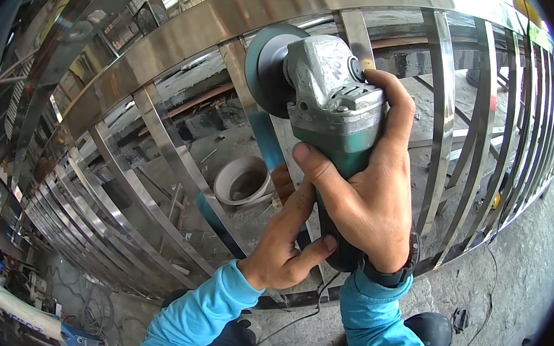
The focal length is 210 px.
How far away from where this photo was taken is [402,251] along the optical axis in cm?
13.8

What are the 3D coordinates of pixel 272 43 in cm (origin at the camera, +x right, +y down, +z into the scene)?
(-0.3, -11.6, 15.8)

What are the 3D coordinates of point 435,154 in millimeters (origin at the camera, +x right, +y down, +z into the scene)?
(243, -27, 243)

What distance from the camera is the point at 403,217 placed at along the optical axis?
0.134 metres

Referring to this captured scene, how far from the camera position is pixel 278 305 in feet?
1.768

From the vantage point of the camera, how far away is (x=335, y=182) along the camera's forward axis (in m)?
0.147

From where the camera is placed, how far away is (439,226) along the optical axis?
2.180 feet

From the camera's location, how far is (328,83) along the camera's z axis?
12.8 cm

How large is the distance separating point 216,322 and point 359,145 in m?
0.291

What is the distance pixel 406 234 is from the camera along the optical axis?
13.9 centimetres

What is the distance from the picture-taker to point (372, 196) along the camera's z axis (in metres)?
0.134

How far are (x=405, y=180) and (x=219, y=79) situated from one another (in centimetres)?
23.2

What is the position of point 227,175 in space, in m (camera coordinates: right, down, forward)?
(-0.290, 0.017, 1.180)

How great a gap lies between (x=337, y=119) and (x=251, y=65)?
0.091 metres

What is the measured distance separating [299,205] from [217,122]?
0.508 feet

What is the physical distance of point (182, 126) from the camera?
26.1cm
